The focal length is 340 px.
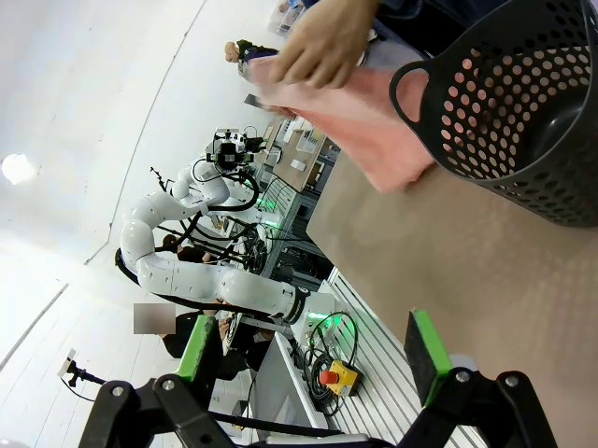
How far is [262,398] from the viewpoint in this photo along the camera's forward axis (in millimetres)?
1284

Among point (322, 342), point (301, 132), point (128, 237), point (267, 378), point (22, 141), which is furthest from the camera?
point (22, 141)

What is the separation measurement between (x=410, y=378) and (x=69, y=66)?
4087mm

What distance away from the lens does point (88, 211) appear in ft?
11.06

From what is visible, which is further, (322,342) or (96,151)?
(96,151)

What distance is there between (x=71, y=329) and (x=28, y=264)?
1.18 meters

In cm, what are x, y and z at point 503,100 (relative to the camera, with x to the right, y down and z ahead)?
(28.0, -18.0, 38.4)

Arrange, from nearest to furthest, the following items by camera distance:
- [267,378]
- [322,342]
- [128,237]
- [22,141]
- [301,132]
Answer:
1. [128,237]
2. [322,342]
3. [267,378]
4. [301,132]
5. [22,141]

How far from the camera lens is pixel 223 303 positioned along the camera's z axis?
1.01 meters

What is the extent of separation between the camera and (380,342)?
84.2cm

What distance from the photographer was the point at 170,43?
9.927 feet

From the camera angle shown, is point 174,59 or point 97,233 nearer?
point 174,59

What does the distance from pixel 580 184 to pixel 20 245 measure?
14.772 ft

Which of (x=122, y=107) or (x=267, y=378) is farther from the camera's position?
(x=122, y=107)

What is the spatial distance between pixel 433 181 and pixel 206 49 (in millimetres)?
3350

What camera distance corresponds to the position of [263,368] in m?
1.40

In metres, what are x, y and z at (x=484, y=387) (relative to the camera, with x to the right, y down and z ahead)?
(0.059, 0.051, 0.089)

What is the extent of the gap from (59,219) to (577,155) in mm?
4351

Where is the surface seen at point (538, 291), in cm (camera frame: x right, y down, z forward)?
(30.9, 7.9, 35.7)

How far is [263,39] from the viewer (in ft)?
10.69

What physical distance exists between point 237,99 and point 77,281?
261.2 centimetres

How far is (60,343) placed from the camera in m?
2.15

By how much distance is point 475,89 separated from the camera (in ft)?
1.23
